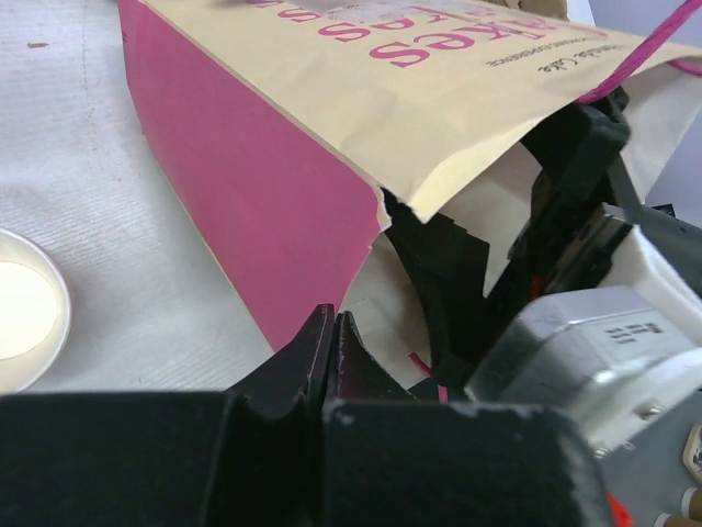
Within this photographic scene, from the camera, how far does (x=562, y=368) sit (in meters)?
0.099

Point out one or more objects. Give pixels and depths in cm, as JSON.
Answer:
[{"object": "lidless cup", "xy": [22, 310], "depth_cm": 27.0}]

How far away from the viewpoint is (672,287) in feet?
0.395

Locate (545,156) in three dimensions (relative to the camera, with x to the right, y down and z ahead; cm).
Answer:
(6.8, -3.8, 14.7)

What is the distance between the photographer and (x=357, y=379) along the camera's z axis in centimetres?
8.5

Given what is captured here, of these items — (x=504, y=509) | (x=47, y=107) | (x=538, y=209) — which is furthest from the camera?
(x=47, y=107)

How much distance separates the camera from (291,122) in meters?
0.146

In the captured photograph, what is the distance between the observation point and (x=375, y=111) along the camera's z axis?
13.7 cm

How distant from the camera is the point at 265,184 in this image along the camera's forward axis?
6.62 inches

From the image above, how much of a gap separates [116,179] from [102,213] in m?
0.027

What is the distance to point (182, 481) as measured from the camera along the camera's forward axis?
0.097ft

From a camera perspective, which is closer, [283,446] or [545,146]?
[283,446]

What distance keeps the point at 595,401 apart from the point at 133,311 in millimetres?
309

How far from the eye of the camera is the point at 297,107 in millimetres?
147

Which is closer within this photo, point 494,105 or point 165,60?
point 494,105

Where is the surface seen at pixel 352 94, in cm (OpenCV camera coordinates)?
(0.1, -5.8, 14.5)

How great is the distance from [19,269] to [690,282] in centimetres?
35.4

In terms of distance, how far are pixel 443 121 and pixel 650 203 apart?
0.776m
